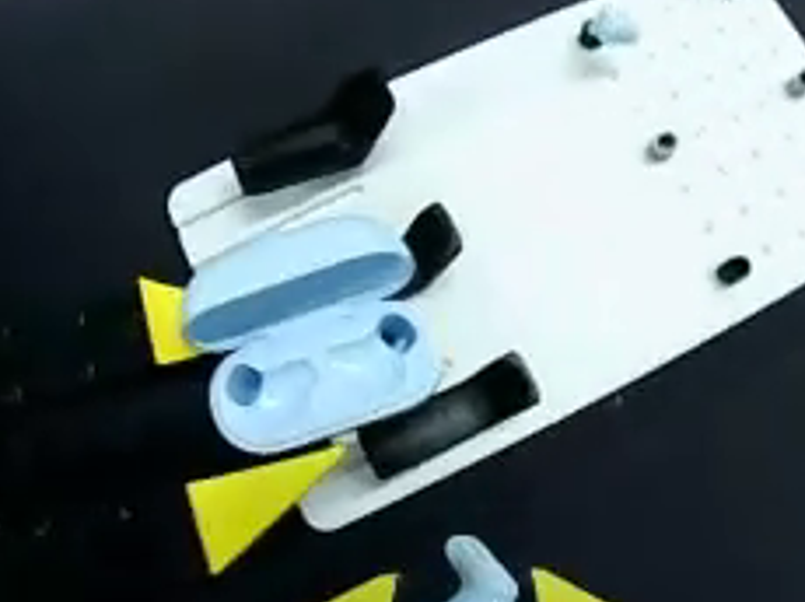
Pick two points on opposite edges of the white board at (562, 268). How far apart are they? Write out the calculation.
Physical span ≈ 15.9 cm
Opposite edges: (459, 53), (621, 391)
Apparent span = √((621 - 459)² + (391 - 53)²) = 375 px
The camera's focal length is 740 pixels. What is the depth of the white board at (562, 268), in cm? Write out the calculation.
Depth = focal length × physical span / apparent span = 740 × 15.9 / 375 = 31.4 cm
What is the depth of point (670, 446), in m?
0.286
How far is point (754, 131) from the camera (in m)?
0.308
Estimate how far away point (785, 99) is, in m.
0.311
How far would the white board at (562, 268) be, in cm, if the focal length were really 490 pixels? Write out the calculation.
Depth = focal length × physical span / apparent span = 490 × 15.9 / 375 = 20.8 cm
